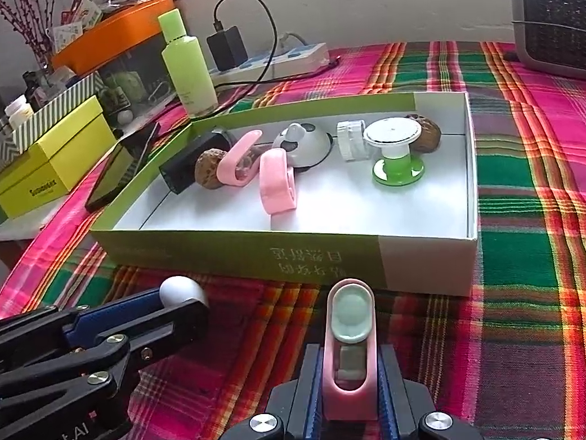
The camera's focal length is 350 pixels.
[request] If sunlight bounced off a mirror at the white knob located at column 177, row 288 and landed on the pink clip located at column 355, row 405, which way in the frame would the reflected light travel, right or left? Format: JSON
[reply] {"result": "right"}
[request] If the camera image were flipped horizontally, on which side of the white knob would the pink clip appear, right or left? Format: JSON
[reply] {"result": "left"}
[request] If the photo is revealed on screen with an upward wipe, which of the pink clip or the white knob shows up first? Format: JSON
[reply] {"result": "the pink clip"}
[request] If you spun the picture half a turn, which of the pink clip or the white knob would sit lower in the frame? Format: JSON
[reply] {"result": "the white knob"}
